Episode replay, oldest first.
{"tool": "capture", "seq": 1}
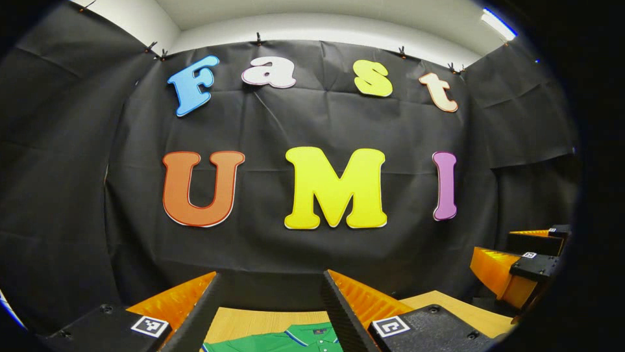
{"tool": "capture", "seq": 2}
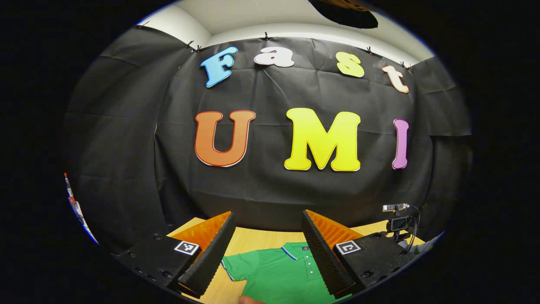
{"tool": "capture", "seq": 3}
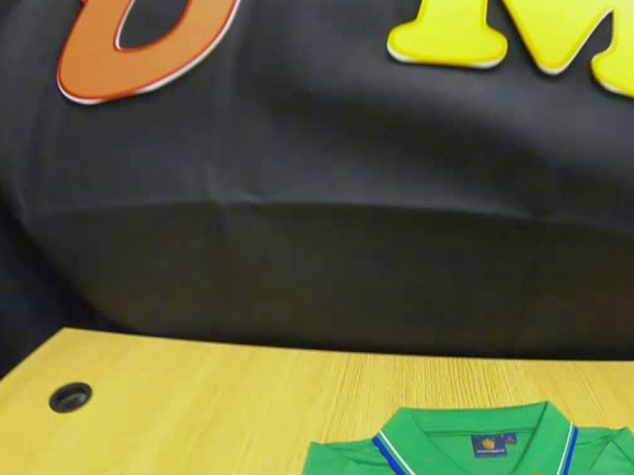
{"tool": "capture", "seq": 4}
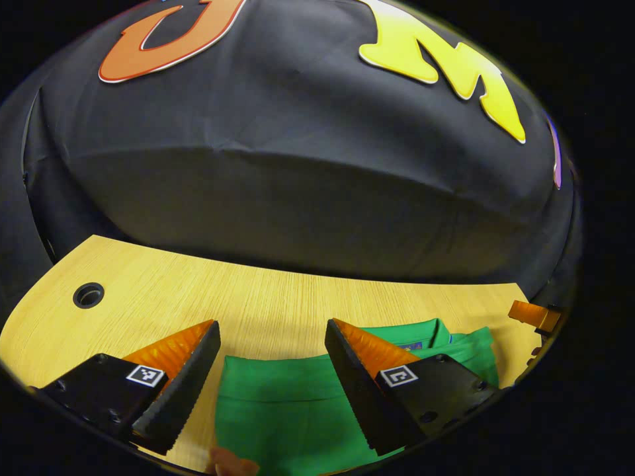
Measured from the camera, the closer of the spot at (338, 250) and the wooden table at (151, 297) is the wooden table at (151, 297).
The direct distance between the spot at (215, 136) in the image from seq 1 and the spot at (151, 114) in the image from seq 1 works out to 35.8 cm.
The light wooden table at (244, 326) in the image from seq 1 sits 40.7 cm from the camera.
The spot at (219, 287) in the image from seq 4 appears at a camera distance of 22.9 cm.
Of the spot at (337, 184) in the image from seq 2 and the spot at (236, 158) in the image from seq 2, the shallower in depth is the spot at (337, 184) in the image from seq 2.
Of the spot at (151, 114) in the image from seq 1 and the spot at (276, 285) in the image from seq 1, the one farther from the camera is the spot at (151, 114) in the image from seq 1.
